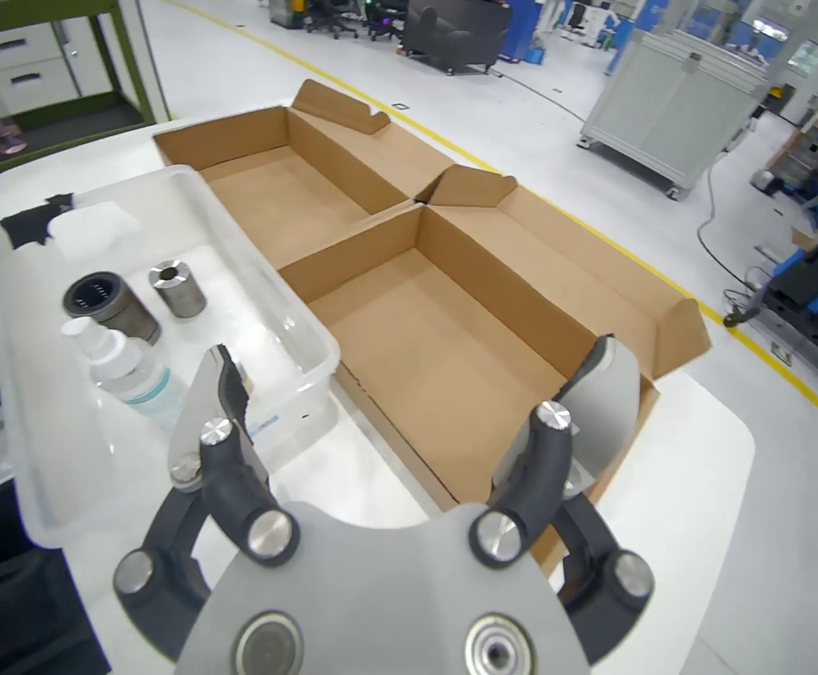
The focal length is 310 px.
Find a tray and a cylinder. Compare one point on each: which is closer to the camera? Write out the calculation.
Tray: pixel (255, 248), depth ~ 26.6 cm
Cylinder: pixel (177, 291), depth ~ 30.0 cm
Compare the depths: 26.6 < 30.0
Closer to the camera: tray
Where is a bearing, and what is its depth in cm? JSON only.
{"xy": [109, 309], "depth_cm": 25.2}
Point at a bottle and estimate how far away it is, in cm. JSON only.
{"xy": [123, 365], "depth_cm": 19.1}
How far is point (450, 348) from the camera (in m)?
0.346
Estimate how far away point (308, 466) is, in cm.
26.3
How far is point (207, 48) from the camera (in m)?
2.609
